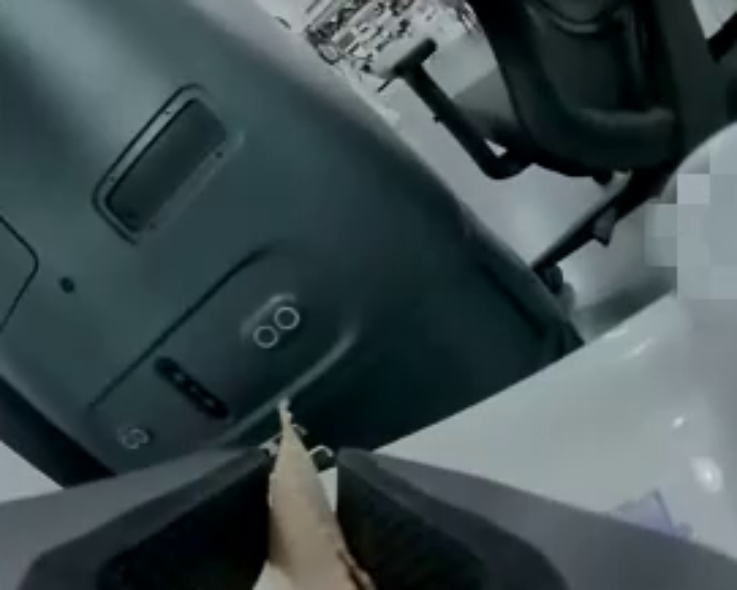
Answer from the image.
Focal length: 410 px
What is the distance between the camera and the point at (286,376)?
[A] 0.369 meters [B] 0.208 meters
A
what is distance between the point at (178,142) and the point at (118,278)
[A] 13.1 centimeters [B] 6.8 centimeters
A
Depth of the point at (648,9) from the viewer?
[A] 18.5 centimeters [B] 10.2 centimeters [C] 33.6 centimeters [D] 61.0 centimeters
C
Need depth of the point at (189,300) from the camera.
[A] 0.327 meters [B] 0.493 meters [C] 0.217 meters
A
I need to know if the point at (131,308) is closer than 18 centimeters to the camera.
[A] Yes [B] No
B
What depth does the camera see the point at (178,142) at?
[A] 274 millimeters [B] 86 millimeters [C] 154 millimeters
A
